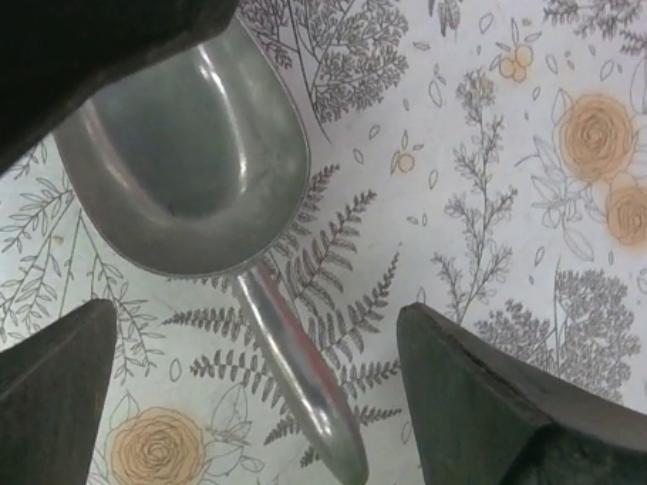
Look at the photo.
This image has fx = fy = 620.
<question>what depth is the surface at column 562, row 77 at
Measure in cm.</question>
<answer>28.3 cm</answer>
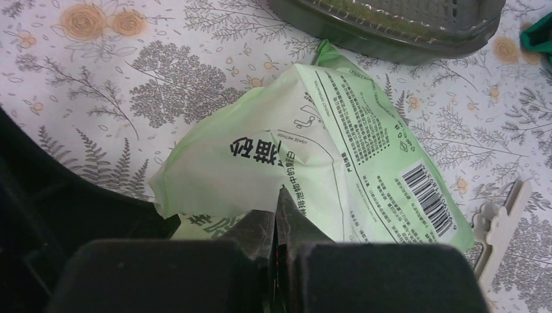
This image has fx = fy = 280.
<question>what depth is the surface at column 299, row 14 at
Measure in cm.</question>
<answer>27.1 cm</answer>
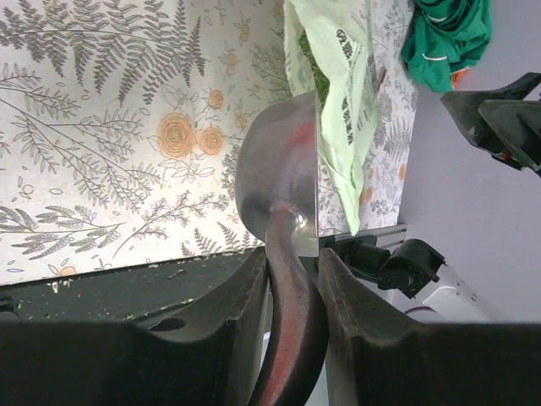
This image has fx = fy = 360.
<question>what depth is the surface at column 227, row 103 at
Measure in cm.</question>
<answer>36.7 cm</answer>
